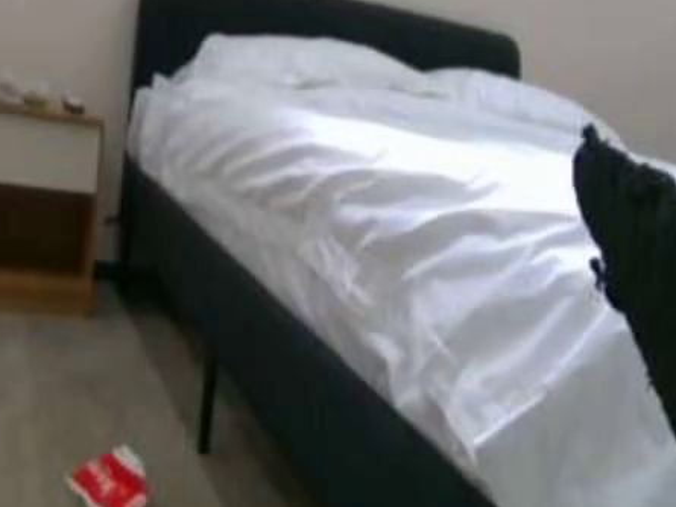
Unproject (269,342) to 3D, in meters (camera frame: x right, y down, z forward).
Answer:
(-0.114, 0.108, 1.217)

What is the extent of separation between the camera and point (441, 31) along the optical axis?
277.9 centimetres

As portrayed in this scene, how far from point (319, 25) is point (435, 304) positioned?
1.845 metres

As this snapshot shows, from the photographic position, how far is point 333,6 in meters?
2.557

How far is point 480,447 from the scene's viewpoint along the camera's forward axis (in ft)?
2.206

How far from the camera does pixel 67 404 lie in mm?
1590

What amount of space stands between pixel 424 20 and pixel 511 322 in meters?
2.149

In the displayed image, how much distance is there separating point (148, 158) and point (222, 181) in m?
0.605

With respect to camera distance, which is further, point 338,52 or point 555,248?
point 338,52

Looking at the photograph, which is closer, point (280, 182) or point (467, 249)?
point (467, 249)

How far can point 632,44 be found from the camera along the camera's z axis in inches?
127.75

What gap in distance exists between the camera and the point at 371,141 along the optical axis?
107.5cm

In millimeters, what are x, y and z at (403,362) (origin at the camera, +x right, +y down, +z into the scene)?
(70, 90, 862)

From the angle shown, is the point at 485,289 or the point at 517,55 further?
the point at 517,55

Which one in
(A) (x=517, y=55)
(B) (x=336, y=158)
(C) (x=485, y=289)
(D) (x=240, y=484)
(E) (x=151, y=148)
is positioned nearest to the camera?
(C) (x=485, y=289)

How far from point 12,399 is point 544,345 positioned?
1.249 meters

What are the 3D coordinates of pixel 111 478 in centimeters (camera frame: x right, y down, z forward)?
(-40.0, 30.0, 128.9)

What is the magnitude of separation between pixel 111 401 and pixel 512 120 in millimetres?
1349

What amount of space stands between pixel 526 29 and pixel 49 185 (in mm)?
1924

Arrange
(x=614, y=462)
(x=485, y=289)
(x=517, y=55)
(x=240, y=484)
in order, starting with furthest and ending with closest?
(x=517, y=55), (x=240, y=484), (x=485, y=289), (x=614, y=462)

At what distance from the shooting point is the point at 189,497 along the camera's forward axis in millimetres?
1388

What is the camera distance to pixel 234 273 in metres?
1.368

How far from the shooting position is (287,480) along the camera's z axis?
1.537 meters
